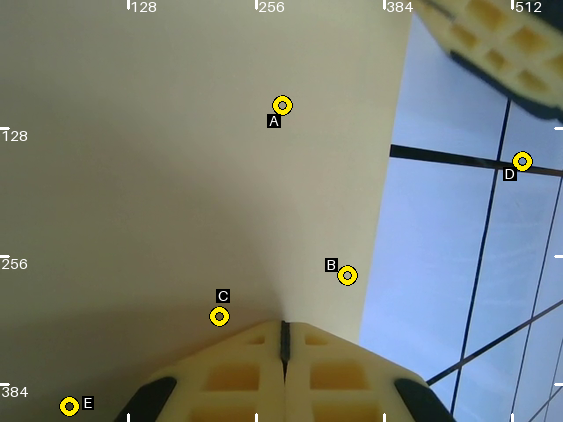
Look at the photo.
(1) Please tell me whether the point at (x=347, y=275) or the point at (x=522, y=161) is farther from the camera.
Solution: The point at (x=522, y=161).
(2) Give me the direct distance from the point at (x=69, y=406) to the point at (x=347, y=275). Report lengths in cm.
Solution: 8 cm.
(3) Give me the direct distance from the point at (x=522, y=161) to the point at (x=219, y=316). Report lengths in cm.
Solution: 17 cm.
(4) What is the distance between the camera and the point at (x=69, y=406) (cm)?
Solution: 7 cm.
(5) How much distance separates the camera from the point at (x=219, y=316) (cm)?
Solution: 8 cm.
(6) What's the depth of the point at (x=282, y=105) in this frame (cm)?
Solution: 8 cm.
